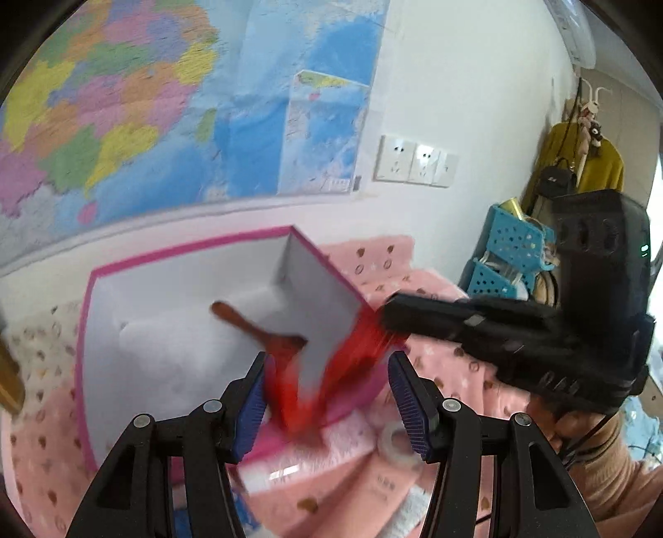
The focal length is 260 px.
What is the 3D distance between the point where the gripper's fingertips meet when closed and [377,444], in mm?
175

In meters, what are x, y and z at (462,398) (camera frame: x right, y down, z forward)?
(0.180, 0.149, 0.296)

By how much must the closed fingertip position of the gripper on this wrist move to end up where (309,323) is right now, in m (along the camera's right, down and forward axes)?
(-0.032, 0.013, 0.230)

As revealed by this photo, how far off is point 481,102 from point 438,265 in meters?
0.509

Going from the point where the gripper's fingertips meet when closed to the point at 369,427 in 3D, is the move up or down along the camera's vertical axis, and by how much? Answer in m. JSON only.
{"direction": "down", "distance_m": 0.118}

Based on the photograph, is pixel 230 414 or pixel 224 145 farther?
pixel 224 145

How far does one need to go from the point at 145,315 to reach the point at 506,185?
107.9cm

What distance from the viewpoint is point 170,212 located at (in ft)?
0.895

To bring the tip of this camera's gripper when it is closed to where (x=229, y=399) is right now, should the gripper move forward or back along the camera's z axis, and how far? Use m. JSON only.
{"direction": "back", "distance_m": 0.050}

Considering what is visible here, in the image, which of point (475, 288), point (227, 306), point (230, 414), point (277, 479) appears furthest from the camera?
point (475, 288)

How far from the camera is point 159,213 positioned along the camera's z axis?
0.865 ft

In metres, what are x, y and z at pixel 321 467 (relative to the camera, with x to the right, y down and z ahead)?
(-0.010, 0.164, 0.195)

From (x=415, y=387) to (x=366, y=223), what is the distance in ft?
1.392

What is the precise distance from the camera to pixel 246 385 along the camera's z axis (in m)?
0.090

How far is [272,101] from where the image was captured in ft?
0.832

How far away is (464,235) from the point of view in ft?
2.399

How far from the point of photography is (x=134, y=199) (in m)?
0.232

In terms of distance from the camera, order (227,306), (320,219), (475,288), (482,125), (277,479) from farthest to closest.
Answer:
1. (475,288)
2. (482,125)
3. (320,219)
4. (227,306)
5. (277,479)

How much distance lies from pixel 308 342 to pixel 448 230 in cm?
53.8

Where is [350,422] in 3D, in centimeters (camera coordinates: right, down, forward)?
(2.0, 14.3, 24.9)

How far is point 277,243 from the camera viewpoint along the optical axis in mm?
358

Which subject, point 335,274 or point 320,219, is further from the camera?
point 320,219

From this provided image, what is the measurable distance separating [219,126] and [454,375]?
46.0cm

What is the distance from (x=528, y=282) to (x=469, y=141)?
2.389 feet

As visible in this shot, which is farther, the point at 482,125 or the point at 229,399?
the point at 482,125

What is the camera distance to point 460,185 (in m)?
0.563

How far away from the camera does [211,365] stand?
278 mm
